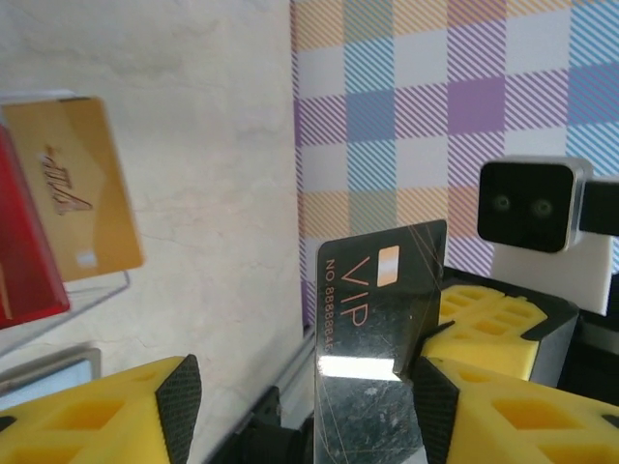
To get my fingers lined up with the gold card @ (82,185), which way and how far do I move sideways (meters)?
0.107 m to the left
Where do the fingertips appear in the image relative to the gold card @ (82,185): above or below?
below
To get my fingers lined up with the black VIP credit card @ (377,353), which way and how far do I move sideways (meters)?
0.021 m to the right
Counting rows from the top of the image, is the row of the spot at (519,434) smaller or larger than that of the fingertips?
larger
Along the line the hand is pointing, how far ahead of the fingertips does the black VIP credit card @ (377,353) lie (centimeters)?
1.8 cm
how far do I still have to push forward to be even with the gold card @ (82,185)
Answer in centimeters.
10.5 cm
